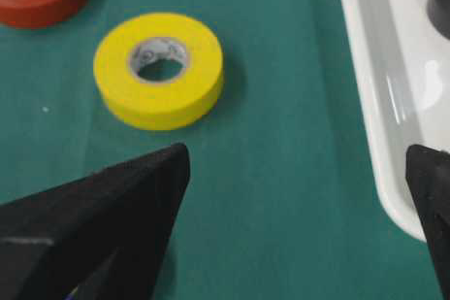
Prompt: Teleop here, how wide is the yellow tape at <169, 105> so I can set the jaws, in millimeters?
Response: Approximately 72 millimeters.

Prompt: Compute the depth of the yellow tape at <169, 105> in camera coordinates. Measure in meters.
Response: Approximately 0.349 meters.

